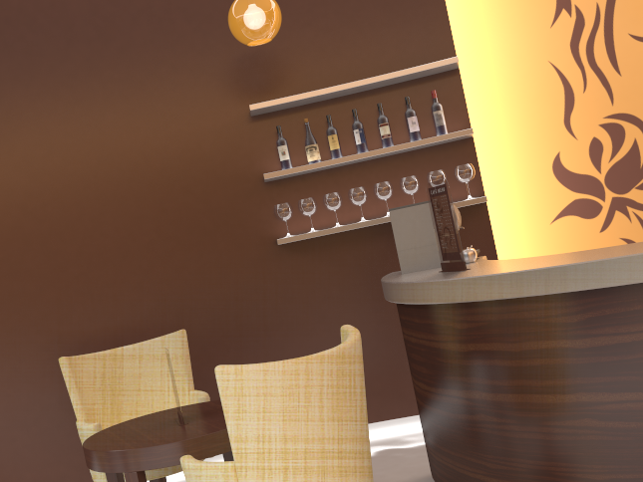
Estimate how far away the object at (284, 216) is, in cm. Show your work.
Edge pixels: (282, 203), (290, 237)
Actual size ≈ 22.6 cm
Size in the image = √((290 - 282)² + (237 - 203)²) = 35 px
Focal length ≈ 880 px
Distance = focal length × actual size / size in the image = 880 × 22.6 / 35 = 568.2 cm
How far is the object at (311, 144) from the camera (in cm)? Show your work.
Edge pixels: (306, 119), (315, 163)
Actual size ≈ 28.8 cm
Size in the image = √((315 - 306)² + (163 - 119)²) = 45 px
Distance = focal length × actual size / size in the image = 880 × 28.8 / 45 = 563.2 cm
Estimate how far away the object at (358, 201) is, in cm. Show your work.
Edge pixels: (356, 187), (363, 221)
Actual size ≈ 22.5 cm
Size in the image = √((363 - 356)² + (221 - 187)²) = 35 px
Distance = focal length × actual size / size in the image = 880 × 22.5 / 35 = 565.7 cm
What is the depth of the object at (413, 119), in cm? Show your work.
Edge pixels: (407, 96), (416, 140)
Actual size ≈ 28.3 cm
Size in the image = √((416 - 407)² + (140 - 96)²) = 45 px
Distance = focal length × actual size / size in the image = 880 × 28.3 / 45 = 553.4 cm
